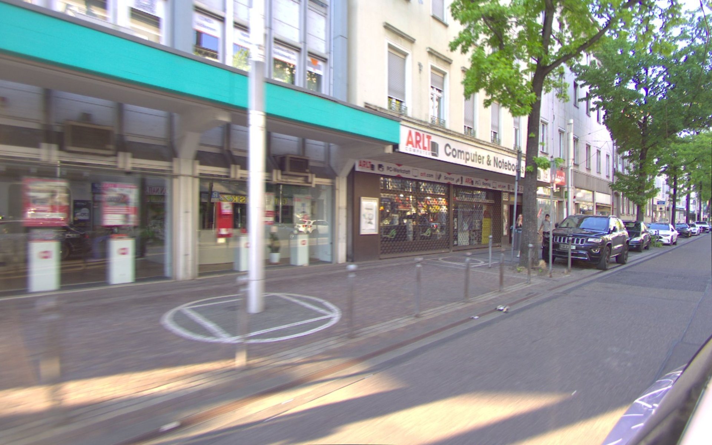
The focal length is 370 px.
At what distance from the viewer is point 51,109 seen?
6879 mm

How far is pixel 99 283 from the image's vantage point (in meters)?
7.42

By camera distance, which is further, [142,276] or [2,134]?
[142,276]

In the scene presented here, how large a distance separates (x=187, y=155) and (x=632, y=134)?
94.4ft

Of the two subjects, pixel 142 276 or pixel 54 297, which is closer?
pixel 54 297

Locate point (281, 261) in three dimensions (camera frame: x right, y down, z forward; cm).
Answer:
(-223, 133, 1174)

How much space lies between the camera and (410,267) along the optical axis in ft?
34.8

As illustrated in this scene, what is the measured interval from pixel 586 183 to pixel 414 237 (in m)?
21.6

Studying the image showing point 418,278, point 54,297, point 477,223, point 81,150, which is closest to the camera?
point 54,297

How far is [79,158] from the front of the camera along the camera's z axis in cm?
692

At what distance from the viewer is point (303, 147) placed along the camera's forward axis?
10.9 meters

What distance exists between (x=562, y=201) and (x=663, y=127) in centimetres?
674

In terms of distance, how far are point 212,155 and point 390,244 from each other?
6579mm

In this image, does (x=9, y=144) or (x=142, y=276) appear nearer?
(x=9, y=144)

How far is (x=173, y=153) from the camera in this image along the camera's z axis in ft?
26.2

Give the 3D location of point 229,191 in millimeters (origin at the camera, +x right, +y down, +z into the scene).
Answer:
(-5469, -1137, 16508)

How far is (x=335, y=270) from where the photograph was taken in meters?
9.84

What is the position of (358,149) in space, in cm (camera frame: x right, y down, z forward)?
(20, -192, 1067)

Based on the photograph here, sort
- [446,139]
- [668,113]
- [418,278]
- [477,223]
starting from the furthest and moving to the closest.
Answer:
[668,113] → [477,223] → [446,139] → [418,278]

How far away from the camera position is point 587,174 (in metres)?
28.8

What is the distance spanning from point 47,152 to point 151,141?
200cm

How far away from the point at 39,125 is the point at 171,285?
12.3ft

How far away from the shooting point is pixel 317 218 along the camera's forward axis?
39.5 ft
